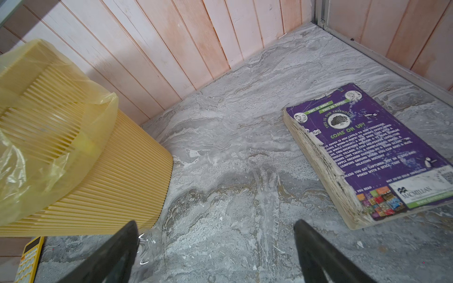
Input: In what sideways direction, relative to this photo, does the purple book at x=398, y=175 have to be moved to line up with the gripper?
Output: left
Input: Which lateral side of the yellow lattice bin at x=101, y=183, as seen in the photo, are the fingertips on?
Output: right
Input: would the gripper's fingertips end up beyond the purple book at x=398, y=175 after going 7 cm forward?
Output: nope
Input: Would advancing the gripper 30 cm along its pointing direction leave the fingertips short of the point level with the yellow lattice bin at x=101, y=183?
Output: nope
